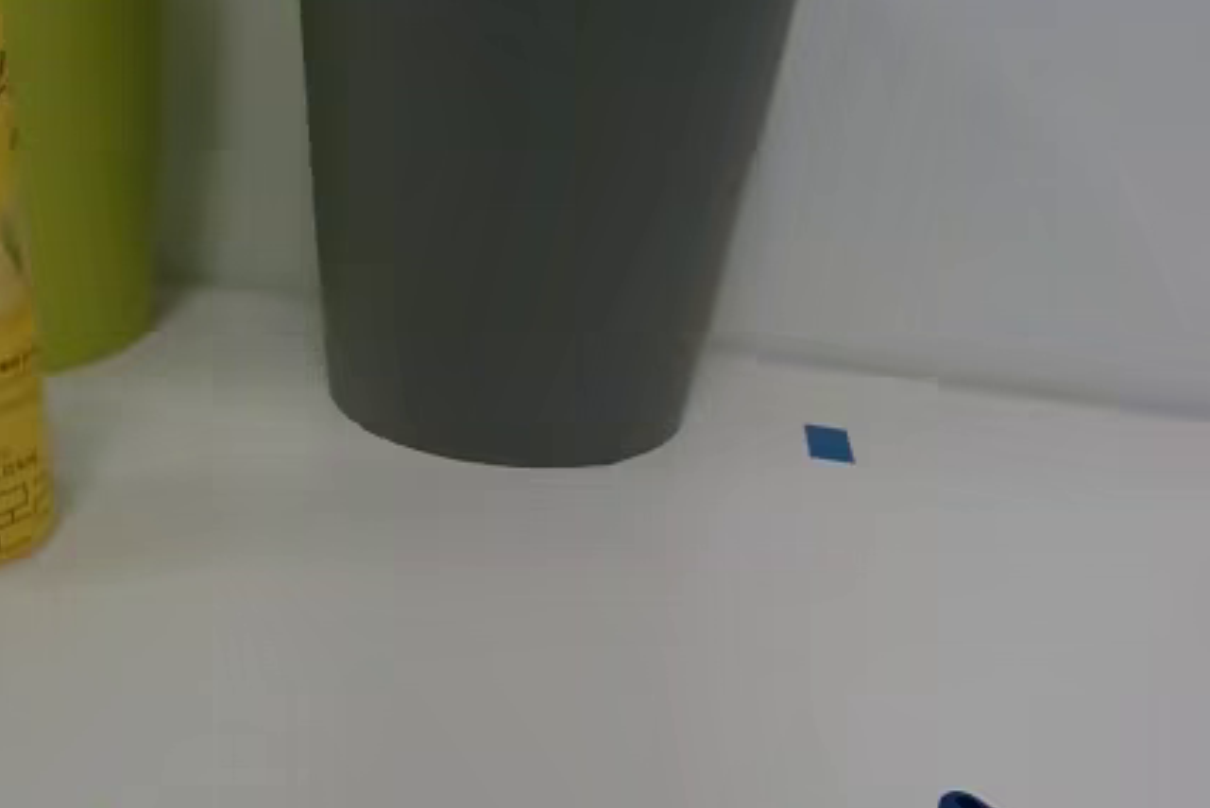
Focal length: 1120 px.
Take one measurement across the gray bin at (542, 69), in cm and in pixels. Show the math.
Physical size ≈ 16.7 cm
Edge pixels: (306, 77), (755, 144)
Size in pixels = √((755 − 306)² + (144 − 77)²) = 454 px
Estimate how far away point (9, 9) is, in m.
0.393
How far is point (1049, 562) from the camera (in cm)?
40.6
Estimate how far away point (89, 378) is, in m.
0.468
